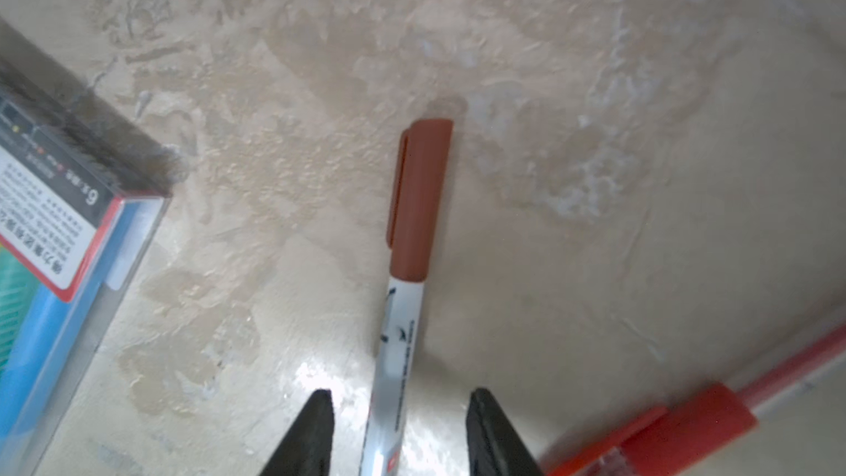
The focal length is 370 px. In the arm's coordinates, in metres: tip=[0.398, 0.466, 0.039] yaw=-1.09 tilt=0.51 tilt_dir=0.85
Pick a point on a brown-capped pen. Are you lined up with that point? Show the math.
Brown-capped pen: at (404, 317)
Spot straight below the gripper: (414, 385)
Error right in the image: about -0.002 m
Error up in the image: about 0.019 m
Image right, in the arm's axes = (cos(yaw), sin(yaw)) = (cos(-1.09), sin(-1.09)) = (0.462, -0.887)
Image up, in the arm's axes = (-sin(yaw), cos(yaw)) = (0.887, 0.462)
Move = error right * image right + error up * image up = -0.002 * (0.462, -0.887) + 0.019 * (0.887, 0.462) = (0.016, 0.011) m
Goal = tip + move = (0.398, 0.466) + (0.016, 0.011) = (0.414, 0.477) m
Distance to move = sqrt(0.016^2 + 0.011^2) = 0.019 m
Lined up (within 0.02 m)? 0.019 < 0.02, so yes
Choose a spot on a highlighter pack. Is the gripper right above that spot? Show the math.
Highlighter pack: at (9, 232)
Spot straight below the gripper: (414, 385)
Error right in the image: about -0.132 m
Error up in the image: about 0.041 m
Image right, in the arm's axes = (cos(yaw), sin(yaw)) = (cos(-1.09), sin(-1.09)) = (0.462, -0.887)
Image up, in the arm's axes = (-sin(yaw), cos(yaw)) = (0.887, 0.462)
Move = error right * image right + error up * image up = -0.132 * (0.462, -0.887) + 0.041 * (0.887, 0.462) = (-0.025, 0.136) m
Goal = tip + move = (0.398, 0.466) + (-0.025, 0.136) = (0.373, 0.602) m
Distance to move = sqrt((-0.025)^2 + 0.136^2) = 0.138 m
Lined up (within 0.02 m)? 0.138 >= 0.02, so no
